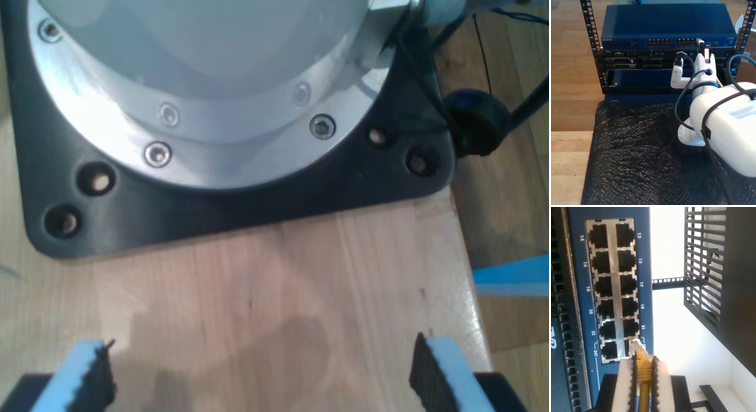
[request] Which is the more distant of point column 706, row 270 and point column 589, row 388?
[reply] Point column 706, row 270
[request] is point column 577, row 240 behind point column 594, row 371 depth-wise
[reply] No
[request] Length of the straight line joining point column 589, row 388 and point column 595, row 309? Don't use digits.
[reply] Two inches
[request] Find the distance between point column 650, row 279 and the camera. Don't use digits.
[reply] Six inches
